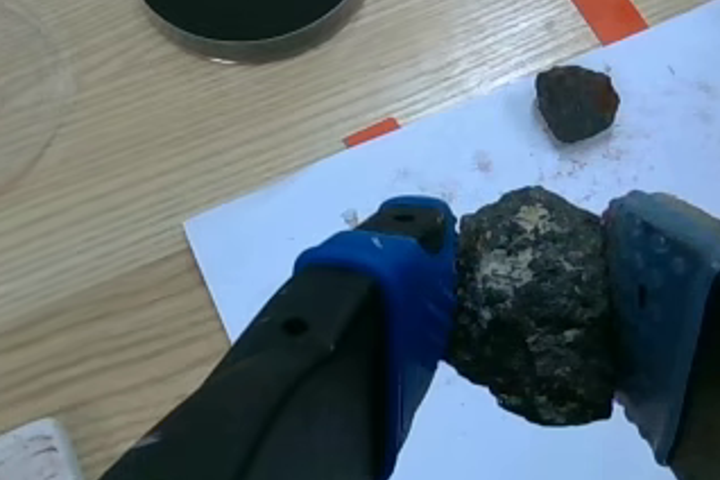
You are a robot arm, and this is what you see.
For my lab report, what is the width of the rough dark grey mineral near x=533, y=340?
0.024 m
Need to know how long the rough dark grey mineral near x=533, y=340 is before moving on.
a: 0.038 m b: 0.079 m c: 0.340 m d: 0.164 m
a
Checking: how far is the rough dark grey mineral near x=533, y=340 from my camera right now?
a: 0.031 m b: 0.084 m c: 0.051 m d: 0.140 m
d
